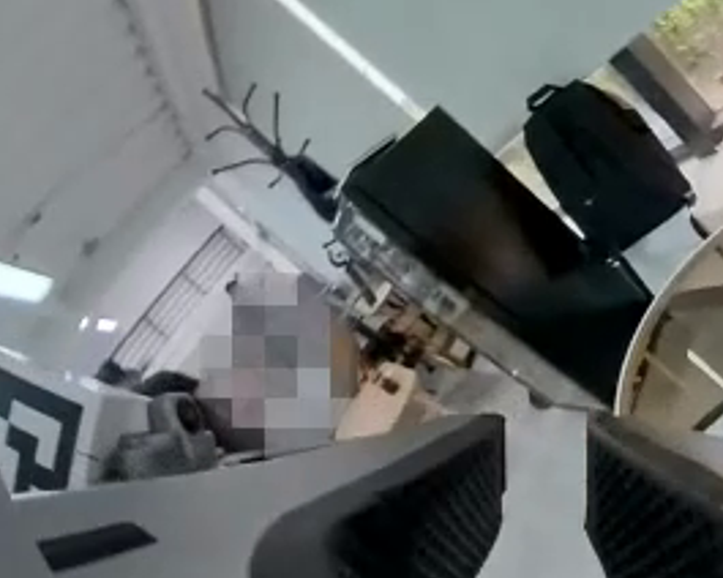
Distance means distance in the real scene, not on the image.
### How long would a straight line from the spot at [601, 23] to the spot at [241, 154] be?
359.6 cm

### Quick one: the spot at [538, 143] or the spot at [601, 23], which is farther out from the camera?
the spot at [538, 143]

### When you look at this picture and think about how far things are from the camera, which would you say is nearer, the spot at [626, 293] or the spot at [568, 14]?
the spot at [568, 14]

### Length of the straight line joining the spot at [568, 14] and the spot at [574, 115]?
27.6 cm

